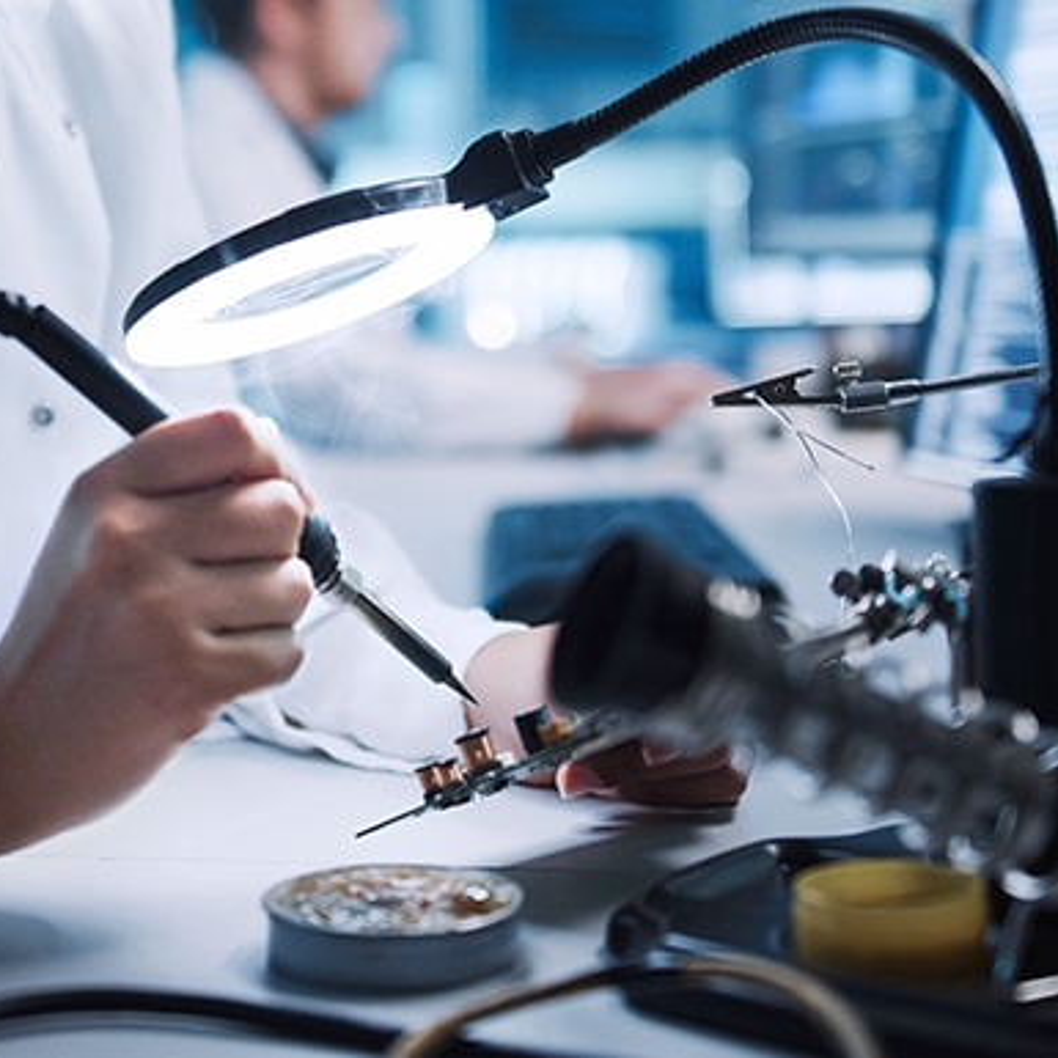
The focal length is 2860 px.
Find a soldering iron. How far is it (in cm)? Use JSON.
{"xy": [141, 419], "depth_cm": 86.5}
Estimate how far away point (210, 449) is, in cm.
86.7
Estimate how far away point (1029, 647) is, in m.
0.763
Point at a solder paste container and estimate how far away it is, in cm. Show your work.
Position in the image: (394, 927)
Opposite edges: (273, 930), (515, 927)
Size in pixels = sqrt((515 - 273)^2 + (930 - 927)^2) = 242 px
Actual size: about 6.8 cm
Distance from the camera = focal length * actual size / size in pixels = 2860 * 6.8 / 242 = 80.4 cm
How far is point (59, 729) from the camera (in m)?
0.881
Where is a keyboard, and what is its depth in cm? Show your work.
Position in the image: (581, 531)
Opposite edges: (485, 556), (735, 537)
Size in pixels = sqrt((735 - 485)^2 + (556 - 537)^2) = 251 px
Actual size: about 13.4 cm
Distance from the camera = focal length * actual size / size in pixels = 2860 * 13.4 / 251 = 152.7 cm
